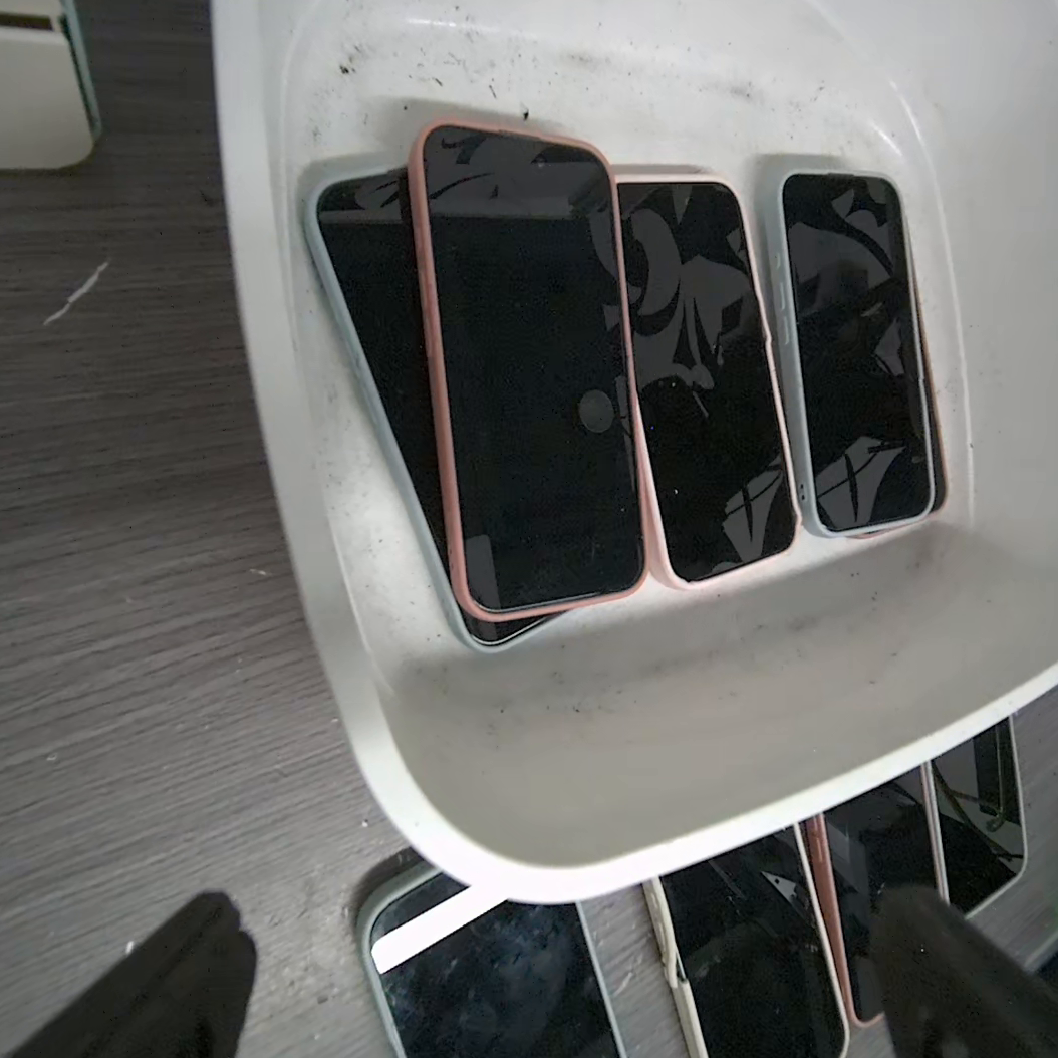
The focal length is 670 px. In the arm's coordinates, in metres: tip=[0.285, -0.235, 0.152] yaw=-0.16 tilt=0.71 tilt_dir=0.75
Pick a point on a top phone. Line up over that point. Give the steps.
Top phone: pixel (856, 375)
Spot straight below the gripper: (421, 819)
Gap right in the picture ≈ 0.215 m
Gap up in the picture ≈ 0.140 m
Picture right, in the arm's axes = (cos(yaw), sin(yaw)) = (cos(-0.16), sin(-0.16)) = (0.987, -0.159)
Picture up, in the arm's axes = (-sin(yaw), cos(yaw)) = (0.159, 0.987)
Move = gap right * picture right + gap up * picture up = 0.215 * (0.987, -0.159) + 0.140 * (0.159, 0.987) = (0.234, 0.104) m
New position = tip + move = (0.285, -0.235) + (0.234, 0.104) = (0.519, -0.131) m
Length of the move = sqrt(0.234^2 + 0.104^2) = 0.256 m
Lined up already (within 0.02 m)? 0.256 >= 0.02, so no
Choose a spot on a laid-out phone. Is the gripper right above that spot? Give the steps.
Laid-out phone: pixel (488, 982)
Spot straight below the gripper: (421, 819)
Gap right in the picture ≈ 0.048 m
Gap up in the picture ≈ -0.076 m
Picture right, in the arm's axes = (cos(yaw), sin(yaw)) = (cos(-0.16), sin(-0.16)) = (0.987, -0.159)
Picture up, in the arm's axes = (-sin(yaw), cos(yaw)) = (0.159, 0.987)
Move = gap right * picture right + gap up * picture up = 0.048 * (0.987, -0.159) + (-0.076) * (0.159, 0.987) = (0.035, -0.083) m
New position = tip + move = (0.285, -0.235) + (0.035, -0.083) = (0.320, -0.318) m
Length of the move = sqrt(0.035^2 + (-0.083)^2) = 0.090 m
Lined up (within 0.02 m)? 0.090 >= 0.02, so no
